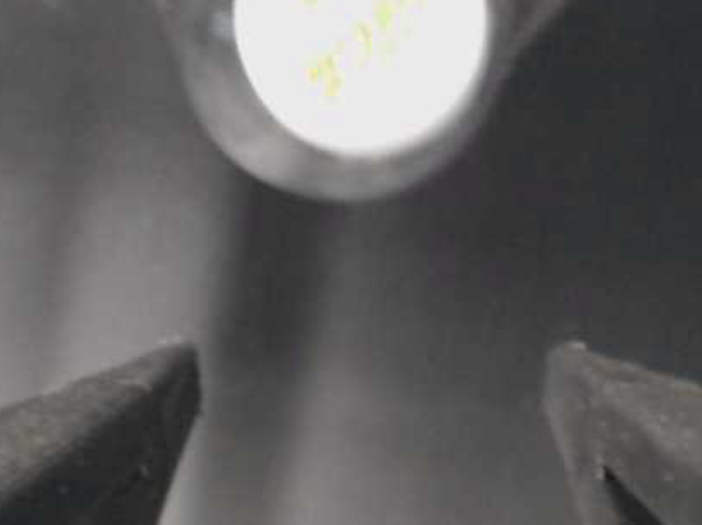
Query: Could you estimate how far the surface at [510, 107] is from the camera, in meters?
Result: 0.351
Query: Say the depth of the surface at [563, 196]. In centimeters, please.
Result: 35.6
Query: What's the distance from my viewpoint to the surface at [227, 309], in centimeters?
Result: 36.1
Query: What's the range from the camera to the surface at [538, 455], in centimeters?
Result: 37.0
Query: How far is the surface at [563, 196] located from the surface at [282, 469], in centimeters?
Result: 12.8
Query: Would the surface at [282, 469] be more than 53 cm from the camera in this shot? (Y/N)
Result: N
